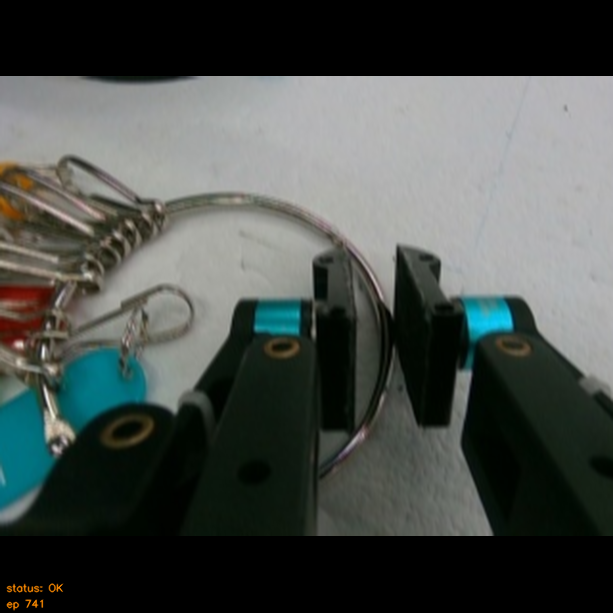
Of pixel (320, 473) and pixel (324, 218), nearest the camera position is pixel (320, 473).
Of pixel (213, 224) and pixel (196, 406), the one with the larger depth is pixel (213, 224).
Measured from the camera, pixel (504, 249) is 0.114 m away.
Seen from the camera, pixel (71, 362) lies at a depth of 0.104 m.
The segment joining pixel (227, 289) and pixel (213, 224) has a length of 0.023 m.
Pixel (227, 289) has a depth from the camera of 0.115 m.
